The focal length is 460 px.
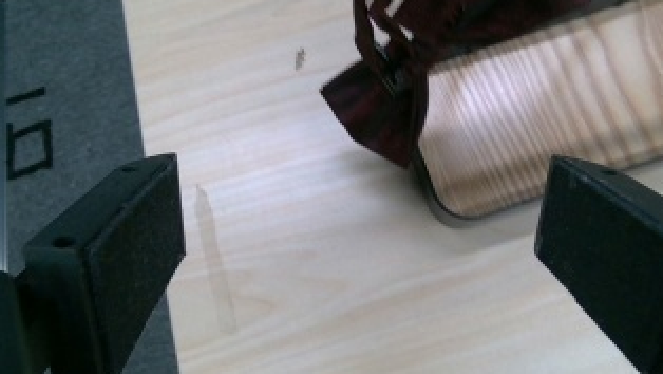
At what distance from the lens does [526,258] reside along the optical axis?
0.25m

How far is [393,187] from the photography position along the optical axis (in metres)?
0.26

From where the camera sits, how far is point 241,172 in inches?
10.94

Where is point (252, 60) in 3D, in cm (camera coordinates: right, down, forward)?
(-5.2, -8.3, 29.9)

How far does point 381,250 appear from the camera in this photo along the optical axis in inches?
10.05

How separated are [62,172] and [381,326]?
1.00 meters

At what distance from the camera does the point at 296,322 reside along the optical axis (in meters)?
0.25

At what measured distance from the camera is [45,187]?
3.298ft

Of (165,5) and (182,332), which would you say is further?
(165,5)

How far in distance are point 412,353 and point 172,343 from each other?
75.9 centimetres

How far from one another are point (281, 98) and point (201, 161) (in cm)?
6.4

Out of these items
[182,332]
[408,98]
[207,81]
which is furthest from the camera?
[207,81]

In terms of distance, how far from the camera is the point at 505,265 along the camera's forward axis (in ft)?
0.81

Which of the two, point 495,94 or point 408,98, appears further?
point 495,94

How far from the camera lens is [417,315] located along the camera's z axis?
0.24 meters

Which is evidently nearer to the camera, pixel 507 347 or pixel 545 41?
pixel 507 347

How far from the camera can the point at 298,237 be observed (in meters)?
0.26

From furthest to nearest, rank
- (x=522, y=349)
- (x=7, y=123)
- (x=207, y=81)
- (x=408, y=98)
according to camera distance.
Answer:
1. (x=7, y=123)
2. (x=207, y=81)
3. (x=522, y=349)
4. (x=408, y=98)

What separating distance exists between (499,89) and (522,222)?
0.252ft

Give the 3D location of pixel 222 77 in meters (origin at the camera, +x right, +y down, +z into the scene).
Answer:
(-0.071, -0.072, 0.298)

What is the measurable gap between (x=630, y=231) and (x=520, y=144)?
0.609 ft

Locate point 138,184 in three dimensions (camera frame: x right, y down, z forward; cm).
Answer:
(-3.6, 0.0, 8.6)

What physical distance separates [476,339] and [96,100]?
1.06 m
